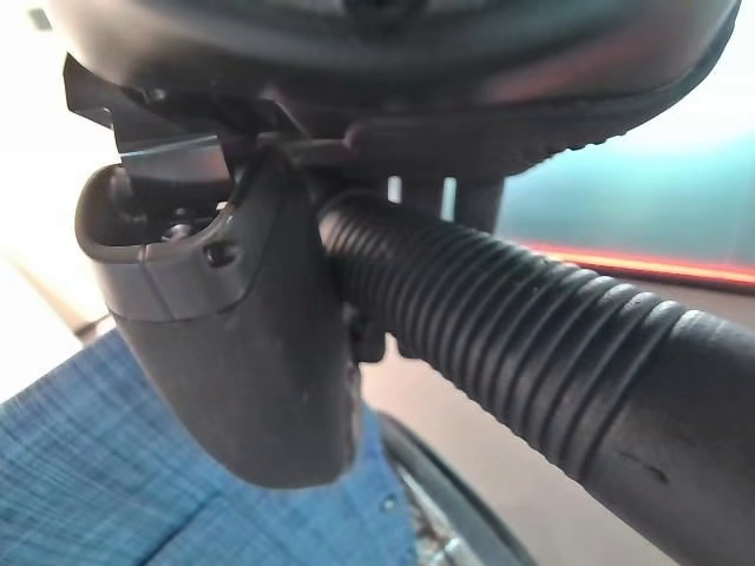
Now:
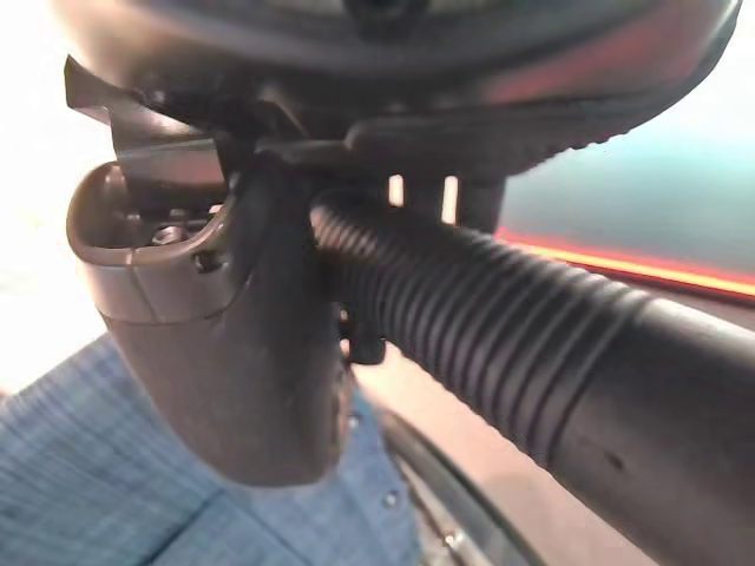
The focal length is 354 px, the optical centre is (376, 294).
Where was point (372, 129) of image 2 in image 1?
on the gripper
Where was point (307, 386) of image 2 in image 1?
on the gripper
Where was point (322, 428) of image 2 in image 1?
on the gripper
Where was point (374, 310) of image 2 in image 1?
on the gripper
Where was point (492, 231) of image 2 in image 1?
on the gripper
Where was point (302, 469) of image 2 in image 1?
on the gripper
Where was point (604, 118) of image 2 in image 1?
on the gripper
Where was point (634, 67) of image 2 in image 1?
on the gripper
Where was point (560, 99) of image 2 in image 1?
on the gripper
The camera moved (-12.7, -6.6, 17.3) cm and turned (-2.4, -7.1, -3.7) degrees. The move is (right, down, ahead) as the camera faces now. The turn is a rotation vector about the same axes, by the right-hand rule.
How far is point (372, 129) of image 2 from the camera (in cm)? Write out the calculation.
Same point in image 1: it moves with the camera, so can't triangulate
Estimated depth ≈ 5.5 cm
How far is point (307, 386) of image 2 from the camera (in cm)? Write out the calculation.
Same point in image 1: it moves with the camera, so can't triangulate
Estimated depth ≈ 8.2 cm
